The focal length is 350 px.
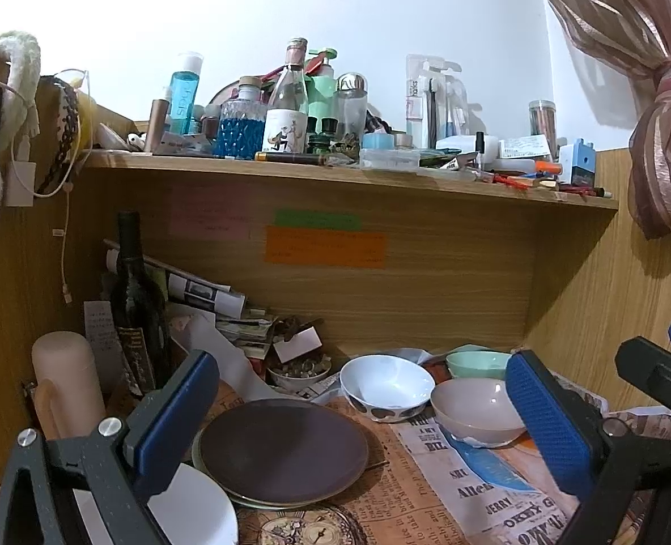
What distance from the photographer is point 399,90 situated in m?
0.571

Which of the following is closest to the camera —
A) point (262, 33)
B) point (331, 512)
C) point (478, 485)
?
point (331, 512)

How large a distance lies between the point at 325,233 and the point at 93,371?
0.426m

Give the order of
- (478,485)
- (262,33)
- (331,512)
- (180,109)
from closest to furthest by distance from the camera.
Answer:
(331,512), (478,485), (180,109), (262,33)

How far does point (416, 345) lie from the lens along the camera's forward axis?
647 mm

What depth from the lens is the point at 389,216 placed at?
600 mm

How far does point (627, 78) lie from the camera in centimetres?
37.0

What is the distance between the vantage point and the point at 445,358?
65.0cm

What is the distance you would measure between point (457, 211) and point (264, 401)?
1.510 feet

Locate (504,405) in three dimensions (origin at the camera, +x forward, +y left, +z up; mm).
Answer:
(458, -251, -207)

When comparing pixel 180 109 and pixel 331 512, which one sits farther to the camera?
pixel 180 109

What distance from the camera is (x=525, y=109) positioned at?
0.595 metres

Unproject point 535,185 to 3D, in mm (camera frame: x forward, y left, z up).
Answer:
(385, -255, 110)

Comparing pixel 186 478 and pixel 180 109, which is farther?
pixel 180 109

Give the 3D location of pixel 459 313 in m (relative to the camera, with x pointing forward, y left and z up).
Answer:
(0.643, -0.239, -0.080)

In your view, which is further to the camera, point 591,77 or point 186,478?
point 591,77

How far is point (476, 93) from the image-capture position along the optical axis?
0.582 m

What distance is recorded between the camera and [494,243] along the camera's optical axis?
0.625m

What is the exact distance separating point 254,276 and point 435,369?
386 mm

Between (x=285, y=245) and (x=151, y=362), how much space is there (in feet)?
1.005

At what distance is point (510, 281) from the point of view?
0.641 metres

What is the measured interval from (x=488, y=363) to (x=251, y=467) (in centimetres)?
48.2

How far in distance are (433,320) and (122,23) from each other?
0.889 m
